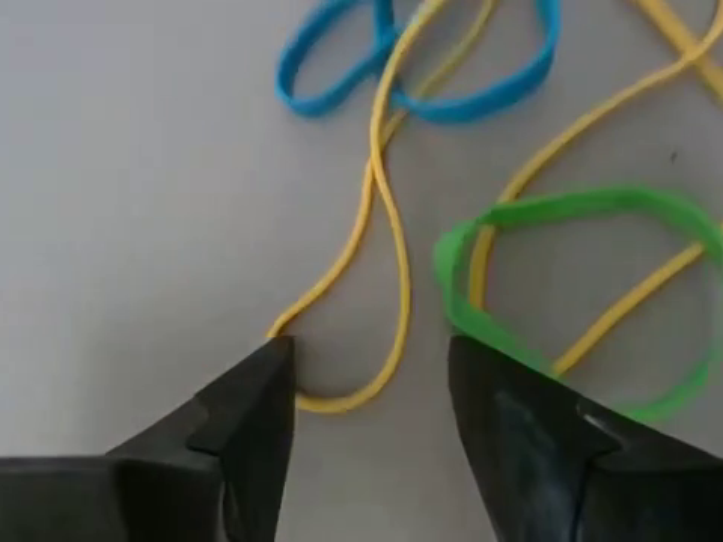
Prompt: distance the surface at 124,295 and the surface at 464,345
(in mm) Number only.
Response: 78

Prompt: Of the two, the surface at 18,327 and the surface at 529,505, which is closest to the camera?
Response: surface at 529,505

Prompt: need distance the surface at 499,468 to the surface at 565,163
(in mm) Number only.
Response: 70

Prompt: Less than 40 mm from the camera: is that where the surface at 499,468 is?
Response: No.

